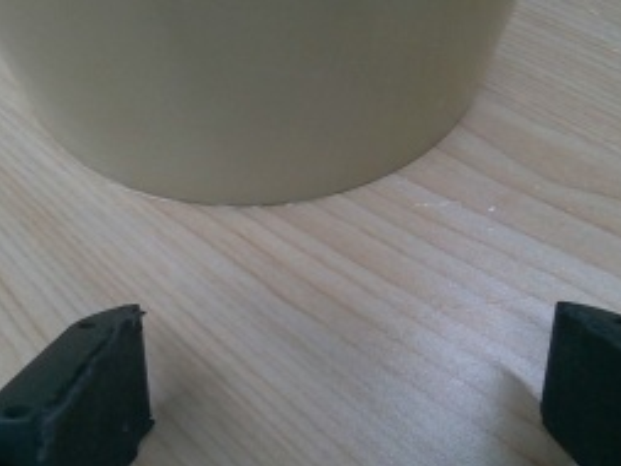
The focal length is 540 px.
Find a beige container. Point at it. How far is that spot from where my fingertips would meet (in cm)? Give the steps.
Where the fingertips would meet: at (340, 325), depth ≈ 11.2 cm
Beige container: at (224, 101), depth ≈ 9.9 cm
Ahead = object depth - fingertip depth = 9.9 - 11.2 = -1.3 cm
Right of the fingertips ≈ -2.3 cm
Down from the fingertips ≈ -4.2 cm
Total distance = √(ahead² + right² + down²) = √((-1.3)² + (-2.3)² + (-4.2)²) = 5.0 cm
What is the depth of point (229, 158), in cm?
11.2
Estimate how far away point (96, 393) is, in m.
0.067
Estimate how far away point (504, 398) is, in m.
0.103
